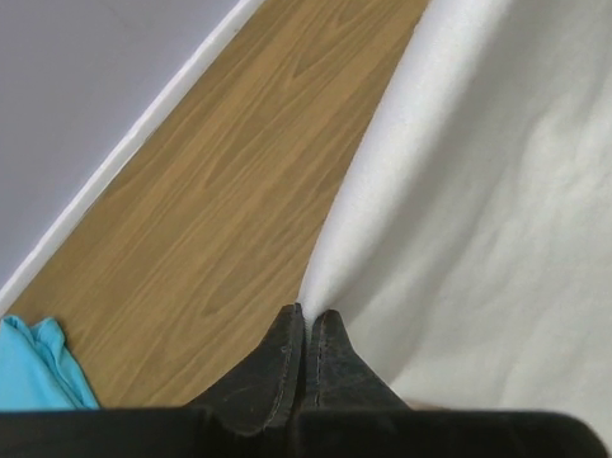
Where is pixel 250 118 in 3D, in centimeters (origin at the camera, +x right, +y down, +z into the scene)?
(-3.9, -7.8, 36.1)

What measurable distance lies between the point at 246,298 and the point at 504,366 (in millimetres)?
184

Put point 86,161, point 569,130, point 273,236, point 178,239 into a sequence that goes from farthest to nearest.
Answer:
point 86,161, point 178,239, point 273,236, point 569,130

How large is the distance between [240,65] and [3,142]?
0.562 ft

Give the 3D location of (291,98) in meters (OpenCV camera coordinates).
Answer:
(-0.010, -0.090, 0.350)

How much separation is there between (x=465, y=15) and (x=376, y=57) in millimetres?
209

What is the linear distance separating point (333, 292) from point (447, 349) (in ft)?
0.257

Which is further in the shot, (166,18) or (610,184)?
(166,18)

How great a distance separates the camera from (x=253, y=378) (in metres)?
0.089

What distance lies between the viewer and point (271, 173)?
0.344m

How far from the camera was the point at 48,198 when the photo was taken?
1.330 feet

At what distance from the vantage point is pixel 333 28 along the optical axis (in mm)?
349

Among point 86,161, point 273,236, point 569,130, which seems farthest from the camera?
point 86,161

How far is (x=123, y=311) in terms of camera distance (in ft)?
1.217

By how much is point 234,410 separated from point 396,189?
2.95 inches

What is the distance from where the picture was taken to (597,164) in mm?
188

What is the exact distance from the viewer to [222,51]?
0.385m

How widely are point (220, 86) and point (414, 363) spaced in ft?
0.893

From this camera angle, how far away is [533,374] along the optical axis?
0.624 feet

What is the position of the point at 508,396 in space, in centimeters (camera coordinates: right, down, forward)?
(8.1, 6.7, 19.0)

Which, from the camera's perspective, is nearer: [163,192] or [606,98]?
[606,98]

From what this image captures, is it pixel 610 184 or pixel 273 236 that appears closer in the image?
pixel 610 184

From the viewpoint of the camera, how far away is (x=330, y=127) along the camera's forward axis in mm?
333
